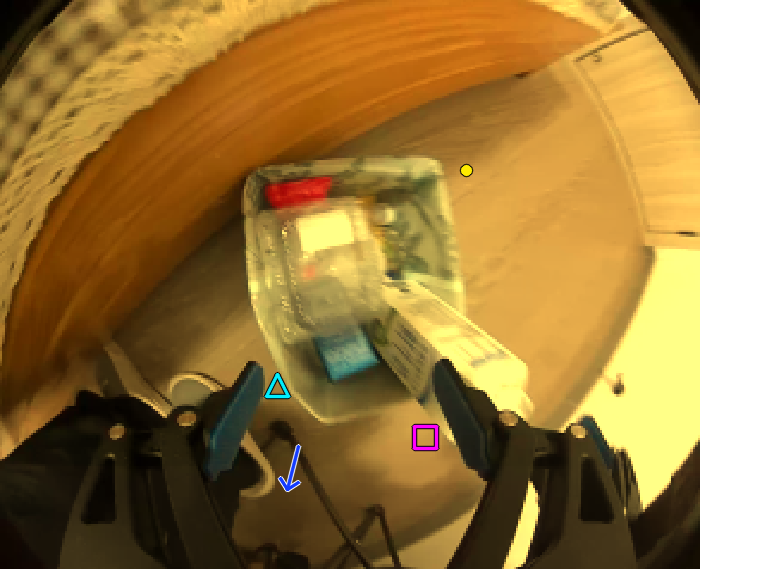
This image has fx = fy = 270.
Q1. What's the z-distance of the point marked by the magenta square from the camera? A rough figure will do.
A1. 564 mm

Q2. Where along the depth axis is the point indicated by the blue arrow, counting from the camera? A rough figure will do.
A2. 525 mm

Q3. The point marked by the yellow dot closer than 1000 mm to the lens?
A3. yes

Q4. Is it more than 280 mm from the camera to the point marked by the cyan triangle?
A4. yes

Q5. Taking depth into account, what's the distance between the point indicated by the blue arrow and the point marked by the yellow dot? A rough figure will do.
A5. 831 mm

